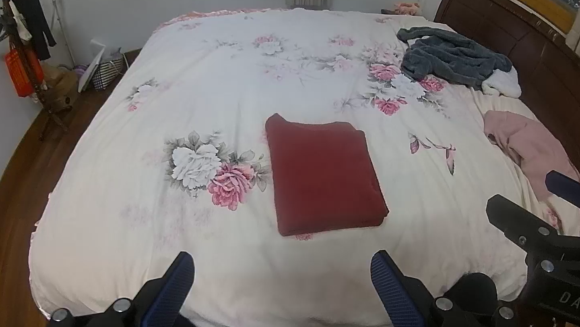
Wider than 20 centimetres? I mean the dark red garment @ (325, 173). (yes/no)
yes
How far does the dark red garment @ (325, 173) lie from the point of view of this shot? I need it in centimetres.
roughly 53.6 centimetres
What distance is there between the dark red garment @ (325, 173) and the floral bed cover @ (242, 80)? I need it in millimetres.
roughly 518 millimetres
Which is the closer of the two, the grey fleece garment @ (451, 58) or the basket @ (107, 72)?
the grey fleece garment
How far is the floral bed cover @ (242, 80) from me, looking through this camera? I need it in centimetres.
roughly 83.0 centimetres
